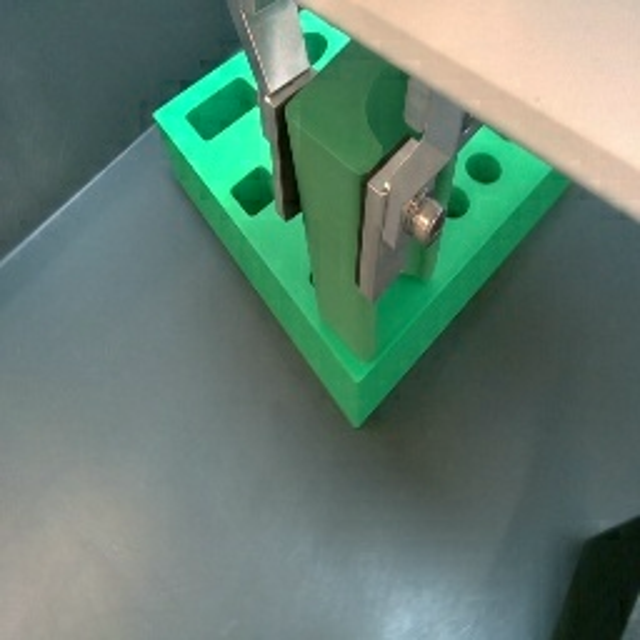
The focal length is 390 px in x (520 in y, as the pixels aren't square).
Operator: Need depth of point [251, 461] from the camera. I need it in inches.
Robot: 9.1 inches
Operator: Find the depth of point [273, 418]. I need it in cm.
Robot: 24.1 centimeters
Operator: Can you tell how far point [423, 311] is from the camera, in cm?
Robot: 20.7 centimeters
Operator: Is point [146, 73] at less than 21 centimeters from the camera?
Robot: no
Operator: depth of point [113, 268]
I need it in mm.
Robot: 302 millimeters
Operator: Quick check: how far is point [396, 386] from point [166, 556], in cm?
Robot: 15.1 centimeters
